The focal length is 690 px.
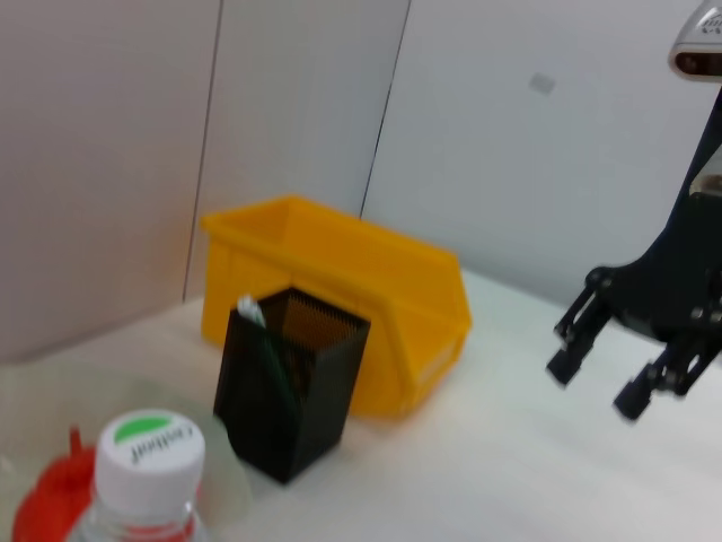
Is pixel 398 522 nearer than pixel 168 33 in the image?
Yes

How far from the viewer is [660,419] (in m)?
0.671

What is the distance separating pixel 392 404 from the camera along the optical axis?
1.764 feet

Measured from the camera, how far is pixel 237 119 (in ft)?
2.163

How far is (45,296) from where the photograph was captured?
1.733 ft

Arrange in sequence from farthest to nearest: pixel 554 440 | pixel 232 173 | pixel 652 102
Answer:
pixel 652 102, pixel 232 173, pixel 554 440

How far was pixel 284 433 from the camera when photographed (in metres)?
0.451

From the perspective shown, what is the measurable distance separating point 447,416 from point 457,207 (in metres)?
0.453

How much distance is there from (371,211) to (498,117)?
0.232 meters

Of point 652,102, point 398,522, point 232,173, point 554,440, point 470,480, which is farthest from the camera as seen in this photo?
point 652,102

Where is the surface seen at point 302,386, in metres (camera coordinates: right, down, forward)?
(-0.032, 0.072, 0.435)

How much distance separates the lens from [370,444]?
1.753ft

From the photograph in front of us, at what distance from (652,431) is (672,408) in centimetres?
6.9

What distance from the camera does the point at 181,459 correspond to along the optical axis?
0.209 m

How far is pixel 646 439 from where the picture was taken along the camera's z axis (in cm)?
63.2

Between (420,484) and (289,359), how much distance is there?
150 mm

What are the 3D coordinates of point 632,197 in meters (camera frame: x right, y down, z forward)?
(0.359, -0.099, 0.894)

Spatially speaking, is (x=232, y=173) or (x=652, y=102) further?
(x=652, y=102)

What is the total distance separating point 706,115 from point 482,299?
0.347 metres

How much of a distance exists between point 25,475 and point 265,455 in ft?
0.477

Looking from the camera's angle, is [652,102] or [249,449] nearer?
[249,449]

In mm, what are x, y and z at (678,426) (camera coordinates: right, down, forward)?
(312, 147, 666)

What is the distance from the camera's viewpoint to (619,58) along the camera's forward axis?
2.809 ft
